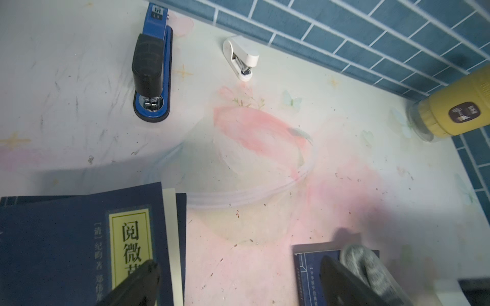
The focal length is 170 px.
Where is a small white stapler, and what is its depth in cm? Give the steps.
Position in the image: (240, 53)
Endpoints: (229, 37), (250, 68)
Size in the image = sqrt((250 - 229)^2 + (68 - 37)^2) = 37 px
Actual size: about 5.7 cm
Depth = focal length * actual size / size in the image = 170 * 5.7 / 37 = 26.2 cm
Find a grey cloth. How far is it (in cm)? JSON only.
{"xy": [359, 259], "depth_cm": 24.1}
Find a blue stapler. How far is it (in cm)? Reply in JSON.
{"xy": [152, 58], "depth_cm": 17.9}
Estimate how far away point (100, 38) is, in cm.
22.7
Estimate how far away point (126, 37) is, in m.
0.240
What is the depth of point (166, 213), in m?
0.115
